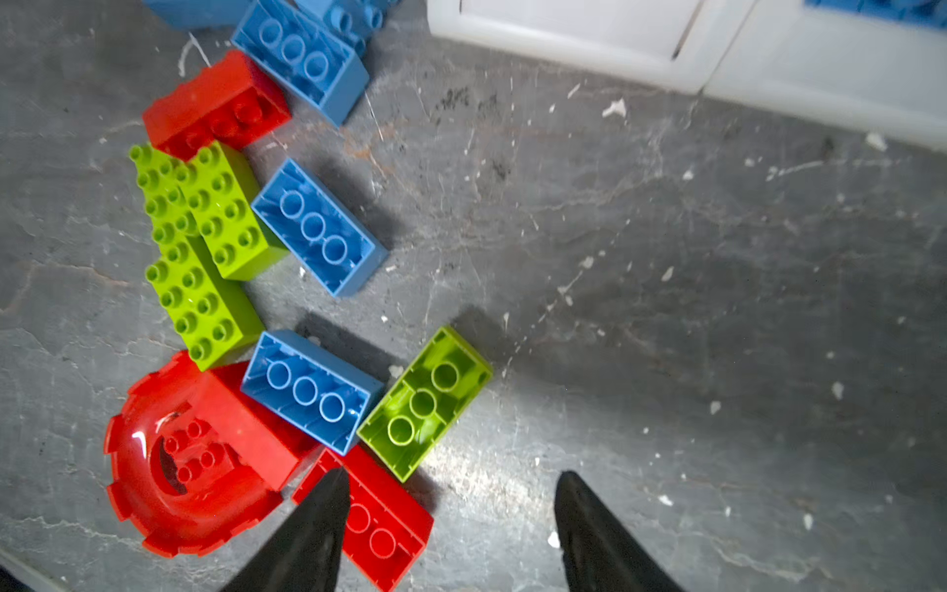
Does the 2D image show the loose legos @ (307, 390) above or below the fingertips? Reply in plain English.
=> In the 2D image, the loose legos @ (307, 390) is above the fingertips.
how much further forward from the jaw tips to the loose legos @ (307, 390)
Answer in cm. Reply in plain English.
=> Along the tool axis, the loose legos @ (307, 390) sits beyond the tool tip by 7.1 cm.
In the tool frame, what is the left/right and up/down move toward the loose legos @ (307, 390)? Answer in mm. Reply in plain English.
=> To line the gripper up with the loose legos @ (307, 390) in its own frame, it should move 74 mm to the left and 30 mm down.
